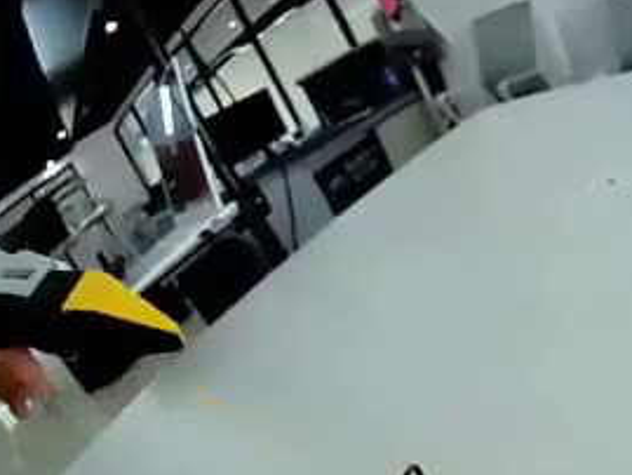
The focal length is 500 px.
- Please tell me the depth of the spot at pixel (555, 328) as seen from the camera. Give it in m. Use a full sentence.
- The distance between the lens and the spot at pixel (555, 328) is 0.29 meters.
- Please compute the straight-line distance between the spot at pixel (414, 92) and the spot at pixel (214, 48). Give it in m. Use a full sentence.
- In the real scene, the spot at pixel (414, 92) and the spot at pixel (214, 48) are separated by 2.69 meters, point to point.
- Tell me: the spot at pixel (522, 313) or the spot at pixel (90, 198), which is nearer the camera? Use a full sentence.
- Looking at the spot at pixel (522, 313) and the spot at pixel (90, 198), the camera sits closer to the spot at pixel (522, 313).
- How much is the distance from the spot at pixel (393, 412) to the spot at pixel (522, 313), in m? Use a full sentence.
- From the spot at pixel (393, 412) to the spot at pixel (522, 313) it is 0.12 meters.
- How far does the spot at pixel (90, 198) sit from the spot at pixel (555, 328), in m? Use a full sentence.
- As the crow flies, the spot at pixel (555, 328) to the spot at pixel (90, 198) is 5.64 meters.
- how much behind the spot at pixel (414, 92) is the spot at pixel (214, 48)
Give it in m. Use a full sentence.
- Relative to the camera, the spot at pixel (214, 48) is deeper than the spot at pixel (414, 92) by 1.93 meters.
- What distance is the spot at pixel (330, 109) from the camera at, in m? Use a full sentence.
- The camera sees the spot at pixel (330, 109) at a depth of 3.33 meters.
